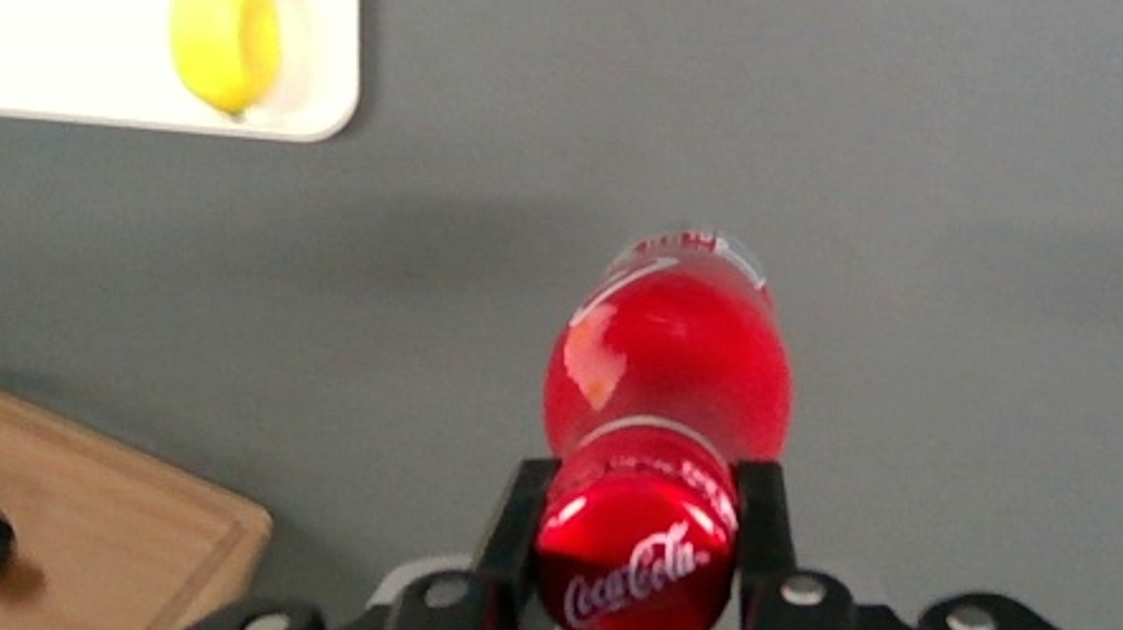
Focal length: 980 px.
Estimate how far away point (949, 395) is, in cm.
61.1
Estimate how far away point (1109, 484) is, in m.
0.63
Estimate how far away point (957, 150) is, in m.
0.57
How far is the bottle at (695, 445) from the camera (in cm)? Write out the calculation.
True span: about 4.3 cm
Endpoints: (547, 438), (779, 449)
Span in pixels = sqrt((779 - 547)^2 + (449 - 438)^2) = 232 px
Distance = focal length * true span / span in pixels = 980 * 4.3 / 232 = 18.2 cm
